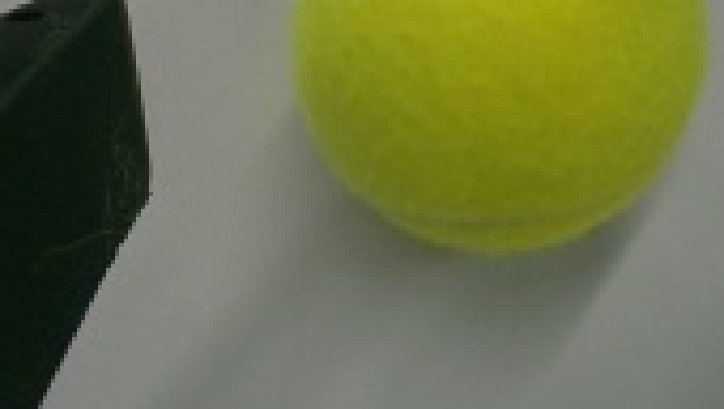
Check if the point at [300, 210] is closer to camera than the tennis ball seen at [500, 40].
no

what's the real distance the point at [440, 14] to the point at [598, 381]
80 millimeters

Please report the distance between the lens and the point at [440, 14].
120 millimeters

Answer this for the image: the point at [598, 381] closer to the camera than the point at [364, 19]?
no

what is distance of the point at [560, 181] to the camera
127 millimeters

